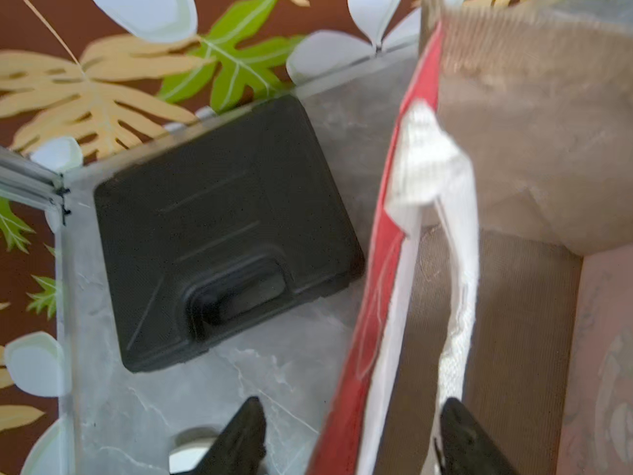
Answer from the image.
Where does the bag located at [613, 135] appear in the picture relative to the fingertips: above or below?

In the picture, the bag located at [613, 135] is above the fingertips.

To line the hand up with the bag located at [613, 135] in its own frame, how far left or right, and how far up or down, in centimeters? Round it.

Go 12 centimeters to the right and 6 centimeters up.

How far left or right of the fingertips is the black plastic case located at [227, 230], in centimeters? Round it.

Something like 11 centimeters to the left.

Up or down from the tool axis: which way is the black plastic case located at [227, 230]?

Move the gripper down.

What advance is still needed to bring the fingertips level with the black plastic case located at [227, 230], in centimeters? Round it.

About 21 centimeters.

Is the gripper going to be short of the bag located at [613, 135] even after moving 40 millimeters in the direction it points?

yes

